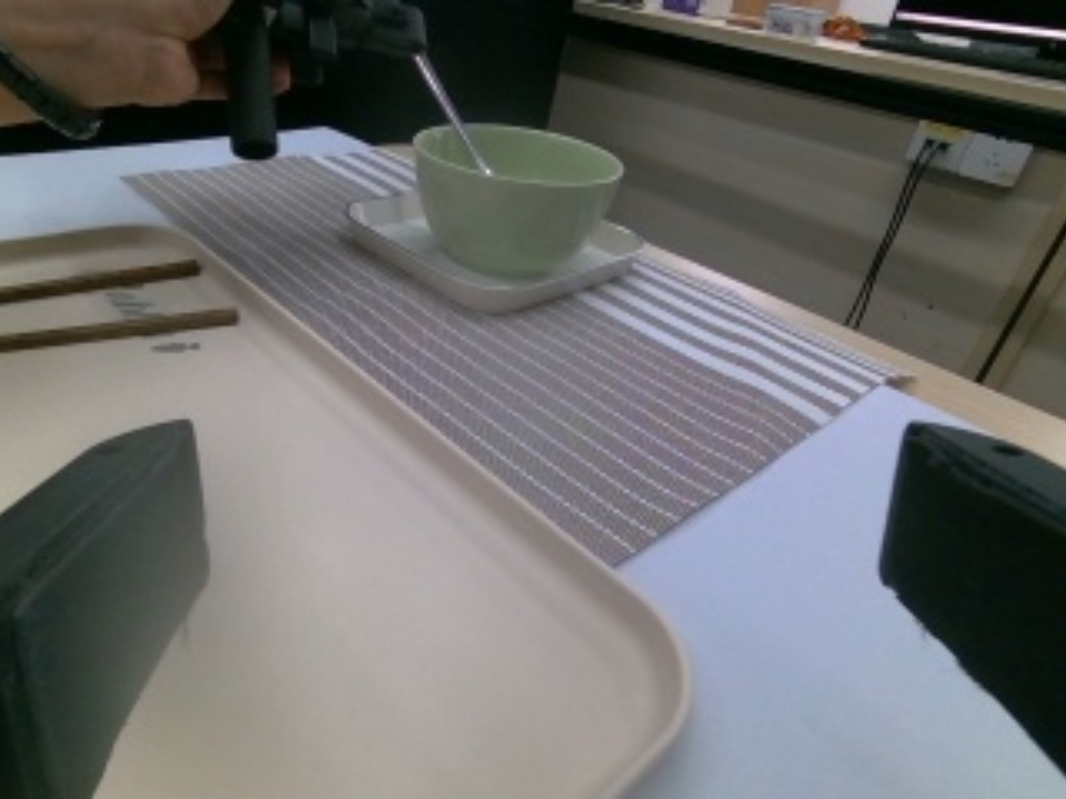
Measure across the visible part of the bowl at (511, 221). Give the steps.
Physical size ≈ 10.1 cm
Edges: (423, 194), (605, 211)
Apparent size = √((605 − 423)² + (211 − 194)²) = 183 px
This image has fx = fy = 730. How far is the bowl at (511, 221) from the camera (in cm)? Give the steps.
Depth = focal length × physical size / apparent size = 730 × 10.1 / 183 = 40.3 cm
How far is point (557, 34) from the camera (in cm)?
142.1
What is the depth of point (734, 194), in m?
1.45
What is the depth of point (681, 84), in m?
1.43
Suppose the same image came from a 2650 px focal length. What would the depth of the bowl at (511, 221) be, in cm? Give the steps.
Depth = focal length × physical size / apparent size = 2650 × 10.1 / 183 = 146.3 cm
